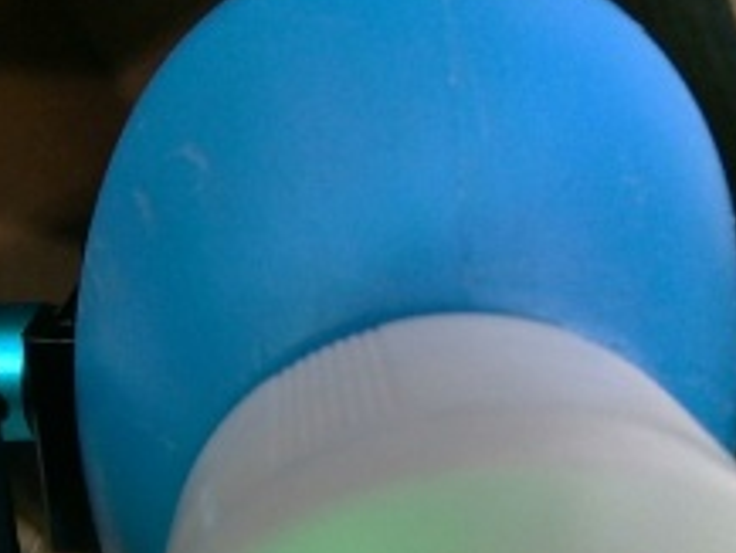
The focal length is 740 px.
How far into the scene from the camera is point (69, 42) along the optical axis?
0.195 metres

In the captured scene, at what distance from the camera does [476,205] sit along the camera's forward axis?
0.261ft

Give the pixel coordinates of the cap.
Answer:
(490, 497)

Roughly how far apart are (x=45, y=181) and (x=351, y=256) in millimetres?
89

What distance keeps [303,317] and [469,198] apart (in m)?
0.022

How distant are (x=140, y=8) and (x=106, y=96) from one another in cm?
3.0

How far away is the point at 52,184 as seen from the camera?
14.3 cm

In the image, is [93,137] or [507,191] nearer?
[507,191]

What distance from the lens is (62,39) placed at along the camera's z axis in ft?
0.623

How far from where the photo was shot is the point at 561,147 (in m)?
0.081

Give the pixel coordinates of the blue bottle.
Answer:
(412, 208)

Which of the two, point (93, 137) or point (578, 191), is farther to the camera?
point (93, 137)

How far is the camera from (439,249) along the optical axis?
8.0cm

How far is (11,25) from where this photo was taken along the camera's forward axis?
0.163 meters

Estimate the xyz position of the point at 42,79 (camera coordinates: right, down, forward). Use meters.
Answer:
(-0.076, -0.046, 0.164)

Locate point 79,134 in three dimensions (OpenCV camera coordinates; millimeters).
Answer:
(-69, -34, 169)

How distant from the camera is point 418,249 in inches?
3.13

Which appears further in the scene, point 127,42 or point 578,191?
point 127,42
